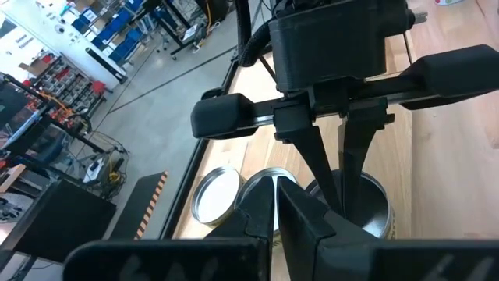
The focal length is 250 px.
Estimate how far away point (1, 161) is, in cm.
231.8
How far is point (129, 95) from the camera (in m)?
4.965
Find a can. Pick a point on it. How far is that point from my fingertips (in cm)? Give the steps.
Where the fingertips would meet: pixel (275, 187), depth ~ 11.0 cm
Can: pixel (221, 184), depth ~ 28.5 cm
Forward = object depth - fingertip depth = 28.5 - 11.0 = 17.5 cm
Right of the fingertips ~ -4.5 cm
Down from the fingertips ~ 2.8 cm
Total distance = sqrt(forward**2 + right**2 + down**2) = sqrt(17.5**2 + (-4.5)**2 + 2.8**2) = 18.3 cm
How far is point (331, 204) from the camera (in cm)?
17.6
